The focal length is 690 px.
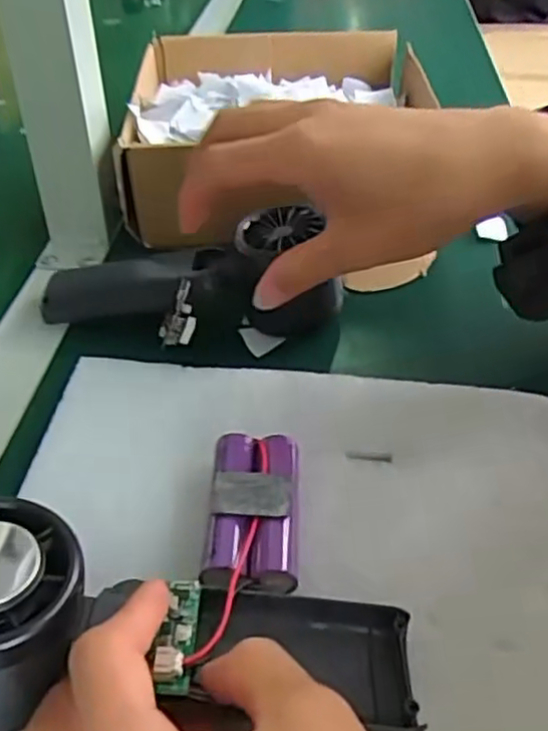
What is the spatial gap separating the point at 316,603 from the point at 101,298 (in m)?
0.211

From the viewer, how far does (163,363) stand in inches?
13.80

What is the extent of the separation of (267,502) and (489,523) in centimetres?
9.4

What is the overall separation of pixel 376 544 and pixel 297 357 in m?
0.140

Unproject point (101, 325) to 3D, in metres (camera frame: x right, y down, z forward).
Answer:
(-0.095, -0.022, 0.379)

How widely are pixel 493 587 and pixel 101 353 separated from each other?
21.2cm

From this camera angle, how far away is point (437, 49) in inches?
43.05

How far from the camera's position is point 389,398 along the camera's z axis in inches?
13.24

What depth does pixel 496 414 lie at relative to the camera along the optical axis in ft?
1.104

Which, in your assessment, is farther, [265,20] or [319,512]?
[265,20]

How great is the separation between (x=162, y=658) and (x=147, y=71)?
48.5 cm

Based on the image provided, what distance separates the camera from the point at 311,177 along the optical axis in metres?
0.278

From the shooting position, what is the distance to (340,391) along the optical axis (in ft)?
1.109

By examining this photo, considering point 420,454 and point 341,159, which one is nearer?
point 341,159

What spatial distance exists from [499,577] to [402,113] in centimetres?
18.3

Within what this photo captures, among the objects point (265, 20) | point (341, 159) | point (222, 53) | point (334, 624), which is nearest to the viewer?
point (334, 624)

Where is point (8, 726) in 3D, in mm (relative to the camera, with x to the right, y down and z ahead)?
(-84, 114, 216)

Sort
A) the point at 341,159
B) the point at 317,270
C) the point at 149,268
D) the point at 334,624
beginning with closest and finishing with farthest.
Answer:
the point at 334,624 → the point at 341,159 → the point at 317,270 → the point at 149,268

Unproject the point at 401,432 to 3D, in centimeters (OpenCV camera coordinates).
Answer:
(5.9, 3.1, 32.3)

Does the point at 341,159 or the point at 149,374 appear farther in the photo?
the point at 149,374

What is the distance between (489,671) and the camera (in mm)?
243

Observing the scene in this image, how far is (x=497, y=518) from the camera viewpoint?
0.954ft

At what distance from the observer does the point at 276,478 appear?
0.275 metres
